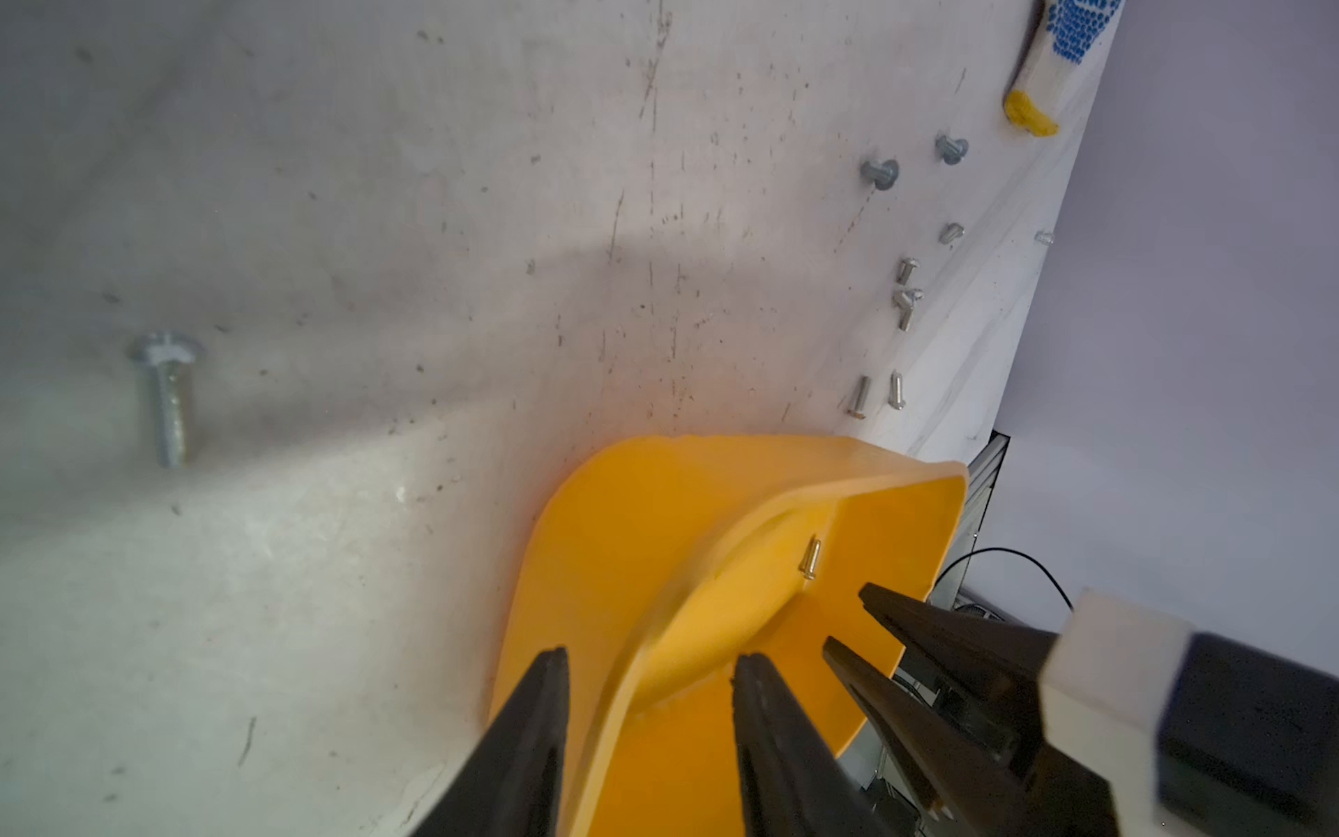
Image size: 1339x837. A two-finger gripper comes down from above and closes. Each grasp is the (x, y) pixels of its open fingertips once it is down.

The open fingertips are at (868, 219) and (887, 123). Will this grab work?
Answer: Yes

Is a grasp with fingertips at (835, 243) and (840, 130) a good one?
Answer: No

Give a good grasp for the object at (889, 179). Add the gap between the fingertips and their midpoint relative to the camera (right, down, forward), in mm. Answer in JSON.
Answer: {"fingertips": [[860, 217], [895, 123]], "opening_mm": 39, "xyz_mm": [98, -101, 210]}

